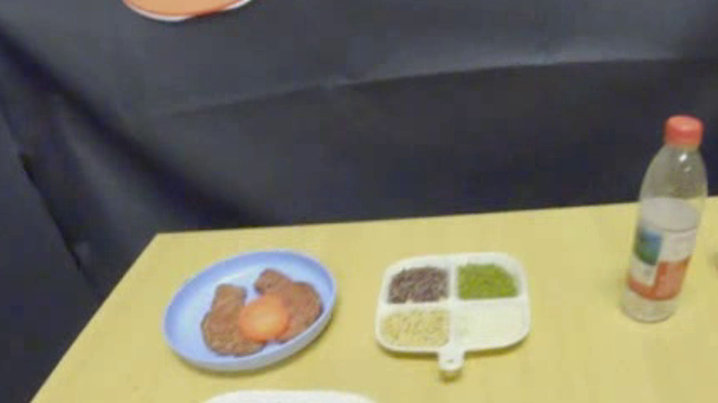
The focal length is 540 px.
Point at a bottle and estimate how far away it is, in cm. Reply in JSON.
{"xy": [665, 224], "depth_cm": 43.4}
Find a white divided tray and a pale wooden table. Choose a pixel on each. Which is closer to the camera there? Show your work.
White divided tray: at (505, 326), depth ≈ 51.2 cm
Pale wooden table: at (617, 397), depth ≈ 41.7 cm
Comparison: 41.7 < 51.2
Closer: pale wooden table
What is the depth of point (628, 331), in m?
0.489
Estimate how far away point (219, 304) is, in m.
0.613
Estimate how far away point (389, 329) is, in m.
0.540
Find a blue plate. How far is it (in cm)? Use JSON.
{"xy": [195, 287], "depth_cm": 64.9}
